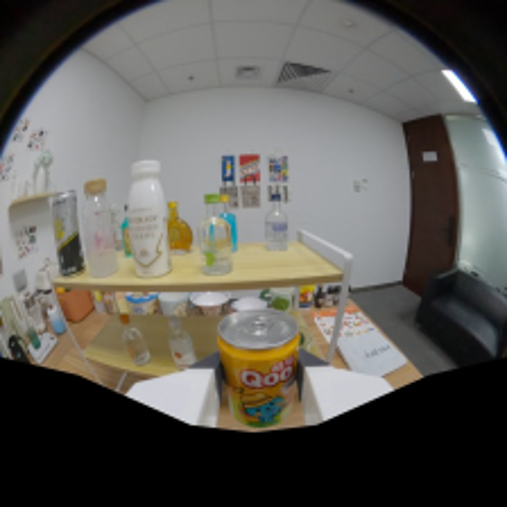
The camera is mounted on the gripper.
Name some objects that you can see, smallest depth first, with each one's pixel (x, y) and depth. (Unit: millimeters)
white plastic bottle: [148, 207], 203 mm
clear bottle with tan cap: [98, 229], 207 mm
glass bottle with green cap: [213, 231], 220 mm
clear glass liquor bottle: [134, 342], 255 mm
blue glass bottle: [227, 216], 319 mm
clear glass liquor bottle: [277, 220], 322 mm
amber glass bottle: [179, 234], 325 mm
white book: [363, 347], 465 mm
white bowl: [204, 299], 701 mm
white bowl: [250, 302], 734 mm

